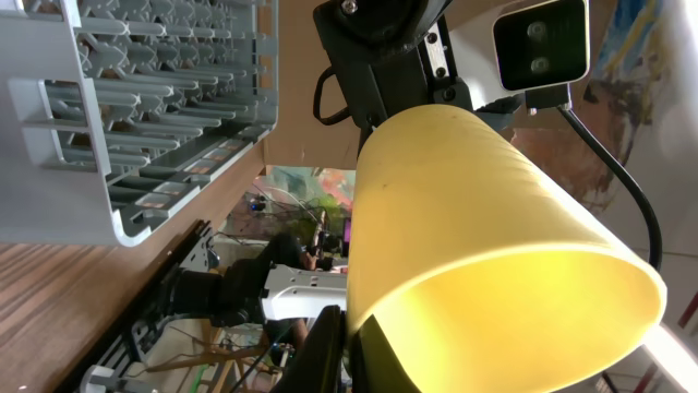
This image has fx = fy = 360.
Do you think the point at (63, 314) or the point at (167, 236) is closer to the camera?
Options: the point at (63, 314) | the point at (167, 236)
the point at (63, 314)

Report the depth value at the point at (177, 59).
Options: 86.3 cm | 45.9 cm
45.9 cm

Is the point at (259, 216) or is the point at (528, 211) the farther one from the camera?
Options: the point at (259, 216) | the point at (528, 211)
the point at (259, 216)

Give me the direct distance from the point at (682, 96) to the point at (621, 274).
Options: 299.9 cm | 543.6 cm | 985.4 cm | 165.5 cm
299.9 cm

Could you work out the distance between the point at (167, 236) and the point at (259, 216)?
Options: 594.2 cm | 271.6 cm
271.6 cm

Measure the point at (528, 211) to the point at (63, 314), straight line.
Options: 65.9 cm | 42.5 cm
42.5 cm

